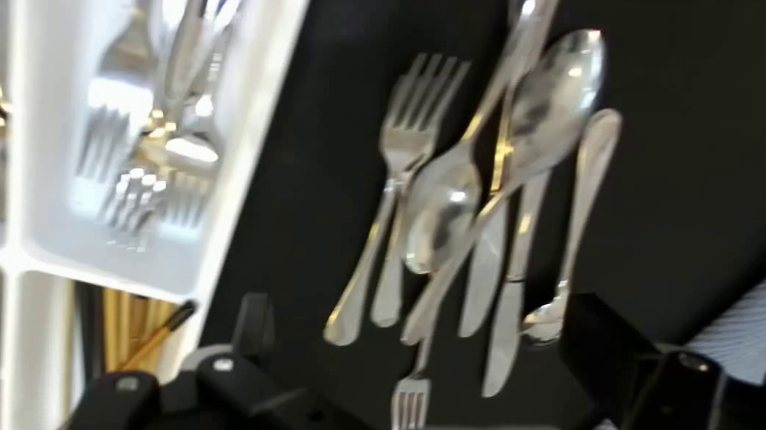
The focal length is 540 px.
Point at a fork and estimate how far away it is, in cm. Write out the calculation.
Location: (120, 97)
Endpoints: (88, 86), (153, 95)
Size in pixels = √((153 - 88)² + (95 - 86)²) = 66 px
True size ≈ 3.0 cm
Distance = focal length × true size / size in pixels = 540 × 3.0 / 66 = 24.5 cm
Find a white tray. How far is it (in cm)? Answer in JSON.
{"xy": [48, 247], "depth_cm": 27.2}
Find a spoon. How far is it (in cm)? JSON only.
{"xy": [556, 90], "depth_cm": 25.4}
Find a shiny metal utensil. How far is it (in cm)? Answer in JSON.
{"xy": [543, 321], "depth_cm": 35.0}
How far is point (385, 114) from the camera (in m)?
0.271
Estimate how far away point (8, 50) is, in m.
0.240
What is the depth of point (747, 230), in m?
0.314
